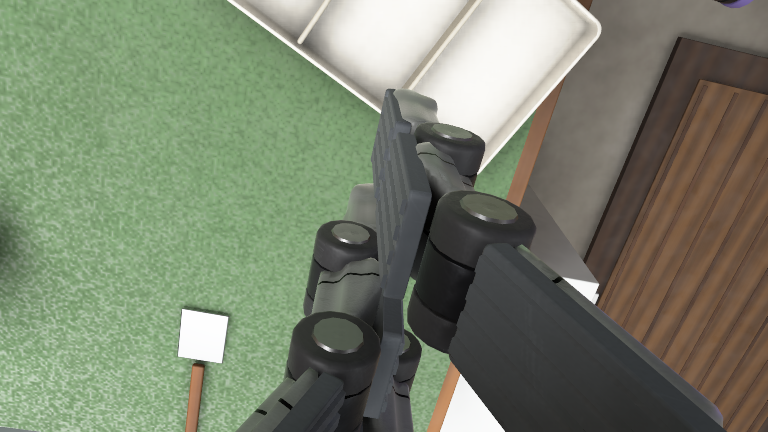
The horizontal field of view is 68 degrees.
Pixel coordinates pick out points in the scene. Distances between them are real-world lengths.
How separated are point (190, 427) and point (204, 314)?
0.145 metres

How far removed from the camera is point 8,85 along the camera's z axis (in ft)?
1.456

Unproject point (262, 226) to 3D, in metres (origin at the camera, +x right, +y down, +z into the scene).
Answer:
(-0.108, 0.009, 0.504)

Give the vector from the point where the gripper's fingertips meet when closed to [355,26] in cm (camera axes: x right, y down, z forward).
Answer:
(-1.9, -15.2, 28.4)

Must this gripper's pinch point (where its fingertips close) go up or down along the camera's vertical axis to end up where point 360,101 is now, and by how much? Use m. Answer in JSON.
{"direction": "up", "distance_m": 0.100}

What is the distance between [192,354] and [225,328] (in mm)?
48

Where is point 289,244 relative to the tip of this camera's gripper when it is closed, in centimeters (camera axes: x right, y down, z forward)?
(-8.3, 1.9, 36.5)

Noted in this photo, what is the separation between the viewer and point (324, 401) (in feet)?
0.264

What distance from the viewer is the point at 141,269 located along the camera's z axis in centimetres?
51.8

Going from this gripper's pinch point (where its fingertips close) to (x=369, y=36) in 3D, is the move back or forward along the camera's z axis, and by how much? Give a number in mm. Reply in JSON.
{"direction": "forward", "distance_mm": 288}

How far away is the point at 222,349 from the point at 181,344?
3.9 centimetres

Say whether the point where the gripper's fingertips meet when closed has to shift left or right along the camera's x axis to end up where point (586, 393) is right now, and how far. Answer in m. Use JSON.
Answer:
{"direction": "right", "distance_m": 0.024}

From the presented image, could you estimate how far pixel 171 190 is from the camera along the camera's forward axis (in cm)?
48.6

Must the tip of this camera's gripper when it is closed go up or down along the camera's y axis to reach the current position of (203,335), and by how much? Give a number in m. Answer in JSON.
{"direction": "down", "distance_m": 0.108}

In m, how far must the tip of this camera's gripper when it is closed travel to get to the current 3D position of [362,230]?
0.021

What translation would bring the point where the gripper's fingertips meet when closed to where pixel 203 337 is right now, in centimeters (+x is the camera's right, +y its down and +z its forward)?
(-17.3, 11.1, 40.1)

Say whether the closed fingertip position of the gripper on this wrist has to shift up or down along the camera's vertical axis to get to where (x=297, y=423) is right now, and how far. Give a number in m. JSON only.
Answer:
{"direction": "down", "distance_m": 0.021}

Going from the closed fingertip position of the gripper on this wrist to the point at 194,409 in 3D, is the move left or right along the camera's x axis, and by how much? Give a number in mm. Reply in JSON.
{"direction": "left", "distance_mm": 193}

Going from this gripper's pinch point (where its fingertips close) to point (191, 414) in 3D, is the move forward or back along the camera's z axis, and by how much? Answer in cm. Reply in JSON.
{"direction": "forward", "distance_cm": 43.8}

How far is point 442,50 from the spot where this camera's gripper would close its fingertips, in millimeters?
303
